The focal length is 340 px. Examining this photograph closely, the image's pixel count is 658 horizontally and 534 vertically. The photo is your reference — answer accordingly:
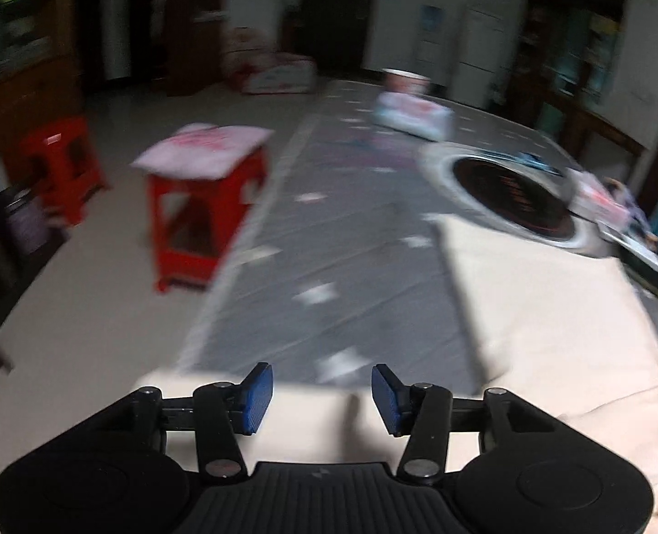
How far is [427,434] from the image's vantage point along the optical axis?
7.1cm

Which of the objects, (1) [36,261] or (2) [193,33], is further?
(2) [193,33]

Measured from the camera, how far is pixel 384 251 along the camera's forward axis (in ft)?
1.011

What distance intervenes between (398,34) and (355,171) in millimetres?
4656

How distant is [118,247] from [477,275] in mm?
1387

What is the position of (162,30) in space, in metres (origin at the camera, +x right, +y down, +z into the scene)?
(-1.683, -2.485, 2.553)

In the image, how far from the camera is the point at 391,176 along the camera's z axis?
0.429 m

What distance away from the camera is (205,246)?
1160mm

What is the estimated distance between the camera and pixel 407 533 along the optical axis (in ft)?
0.135

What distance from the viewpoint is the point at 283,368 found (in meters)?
0.207

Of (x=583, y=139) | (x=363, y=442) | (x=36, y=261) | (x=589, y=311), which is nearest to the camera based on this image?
(x=363, y=442)

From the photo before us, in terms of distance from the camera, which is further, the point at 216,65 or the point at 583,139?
the point at 216,65

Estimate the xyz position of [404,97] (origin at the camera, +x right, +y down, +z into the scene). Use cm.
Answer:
(13.8, -31.2, 55.8)

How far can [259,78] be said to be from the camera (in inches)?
114.01

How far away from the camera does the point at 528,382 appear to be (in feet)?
0.683

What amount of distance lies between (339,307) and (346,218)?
0.121m

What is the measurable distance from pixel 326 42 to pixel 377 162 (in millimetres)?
4444

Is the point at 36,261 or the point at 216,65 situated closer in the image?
the point at 36,261

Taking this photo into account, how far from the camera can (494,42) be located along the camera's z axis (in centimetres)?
329.4

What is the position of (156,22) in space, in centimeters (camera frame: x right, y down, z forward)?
(-180.9, -267.3, 257.3)

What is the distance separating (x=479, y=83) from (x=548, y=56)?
1.098m

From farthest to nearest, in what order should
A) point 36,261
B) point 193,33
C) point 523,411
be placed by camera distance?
point 193,33
point 36,261
point 523,411

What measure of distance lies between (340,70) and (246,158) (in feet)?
13.419
